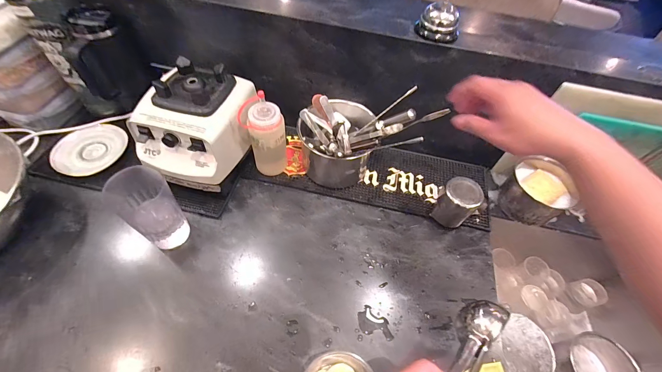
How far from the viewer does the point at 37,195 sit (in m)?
0.603

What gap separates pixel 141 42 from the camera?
667 mm

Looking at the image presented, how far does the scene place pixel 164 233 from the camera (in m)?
0.521

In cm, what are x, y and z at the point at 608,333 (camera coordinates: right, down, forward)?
(77.4, 41.3, 82.0)

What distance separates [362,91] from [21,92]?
726 millimetres

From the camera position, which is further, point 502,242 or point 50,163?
point 502,242

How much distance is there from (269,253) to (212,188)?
17.6 centimetres

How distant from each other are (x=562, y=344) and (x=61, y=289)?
3.690ft

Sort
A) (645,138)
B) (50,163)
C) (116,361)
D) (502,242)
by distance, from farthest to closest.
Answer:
1. (502,242)
2. (50,163)
3. (645,138)
4. (116,361)

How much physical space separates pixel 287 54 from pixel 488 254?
23.21 inches

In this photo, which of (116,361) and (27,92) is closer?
(116,361)

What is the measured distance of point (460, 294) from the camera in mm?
566

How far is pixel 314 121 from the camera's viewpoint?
2.118ft

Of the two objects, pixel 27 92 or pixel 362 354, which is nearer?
pixel 362 354

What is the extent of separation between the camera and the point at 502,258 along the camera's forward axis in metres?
0.796

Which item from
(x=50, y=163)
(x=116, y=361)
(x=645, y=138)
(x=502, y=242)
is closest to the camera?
(x=116, y=361)

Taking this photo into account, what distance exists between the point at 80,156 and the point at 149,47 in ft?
0.957

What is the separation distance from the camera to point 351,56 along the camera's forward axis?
582mm

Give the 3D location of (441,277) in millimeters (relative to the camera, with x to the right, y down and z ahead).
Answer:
(220, 183, 585)

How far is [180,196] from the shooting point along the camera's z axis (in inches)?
24.48

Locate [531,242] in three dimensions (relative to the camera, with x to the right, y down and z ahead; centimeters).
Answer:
(62.7, 17.7, 91.9)

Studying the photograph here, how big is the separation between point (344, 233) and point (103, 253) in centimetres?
46.7

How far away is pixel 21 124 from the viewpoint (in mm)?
687
